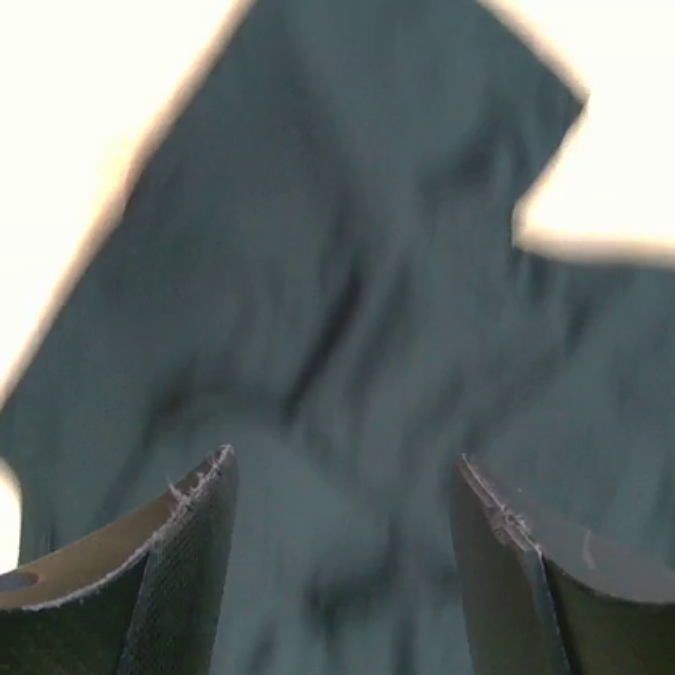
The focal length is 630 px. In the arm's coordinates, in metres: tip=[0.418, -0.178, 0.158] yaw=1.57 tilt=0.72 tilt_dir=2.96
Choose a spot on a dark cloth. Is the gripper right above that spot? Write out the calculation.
Dark cloth: pixel (307, 294)
Where the gripper would land: (302, 375)
Error right in the image ~ 0.003 m
Error up in the image ~ 0.036 m
Image right, in the arm's axes = (cos(yaw), sin(yaw)) = (cos(1.57), sin(1.57)) = (0.001, 1.000)
Image up, in the arm's axes = (-sin(yaw), cos(yaw)) = (-1.000, 0.001)
Move = error right * image right + error up * image up = 0.003 * (0.001, 1.000) + 0.036 * (-1.000, 0.001) = (-0.036, 0.003) m
Goal = tip + move = (0.418, -0.178) + (-0.036, 0.003) = (0.382, -0.175) m
Distance to move = sqrt((-0.036)**2 + 0.003**2) = 0.036 m
Lined up (within 0.02 m)? 0.036 >= 0.02, so no
